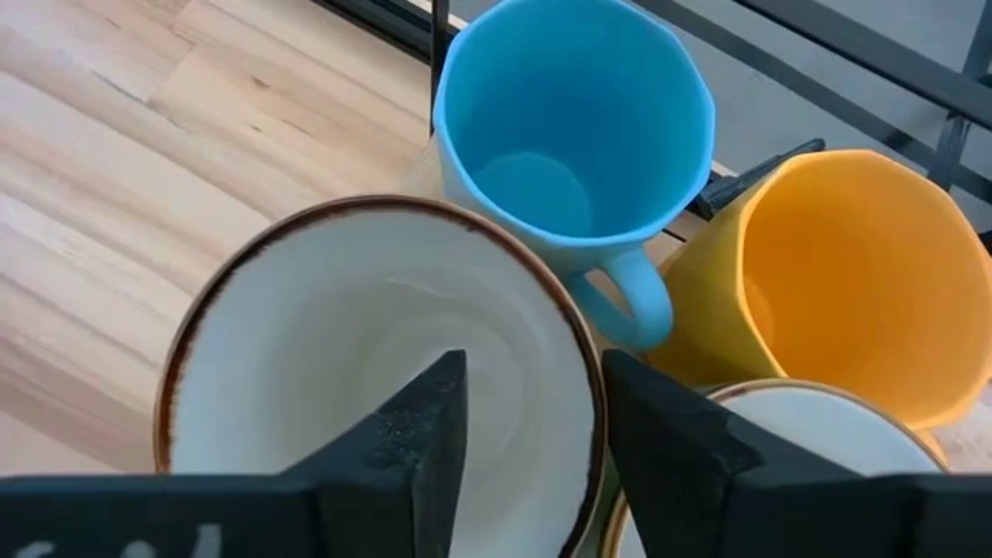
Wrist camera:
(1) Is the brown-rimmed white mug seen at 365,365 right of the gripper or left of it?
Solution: Left
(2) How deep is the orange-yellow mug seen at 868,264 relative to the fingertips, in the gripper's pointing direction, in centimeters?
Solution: 7.7 cm
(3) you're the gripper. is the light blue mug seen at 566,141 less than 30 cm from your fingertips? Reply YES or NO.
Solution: YES
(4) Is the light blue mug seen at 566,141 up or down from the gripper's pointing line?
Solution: Up
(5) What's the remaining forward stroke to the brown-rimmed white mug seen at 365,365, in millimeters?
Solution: 8 mm
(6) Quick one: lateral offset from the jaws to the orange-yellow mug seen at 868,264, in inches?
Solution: 5.0 in to the right
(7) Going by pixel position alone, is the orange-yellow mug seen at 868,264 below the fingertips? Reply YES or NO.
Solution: NO
